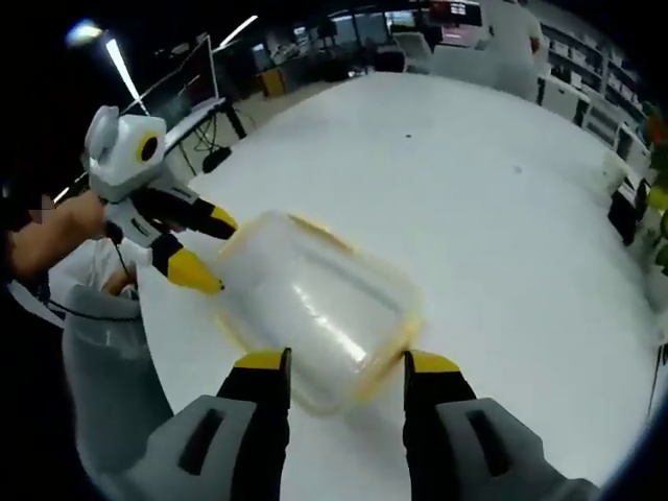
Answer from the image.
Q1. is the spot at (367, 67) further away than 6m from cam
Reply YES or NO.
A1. NO

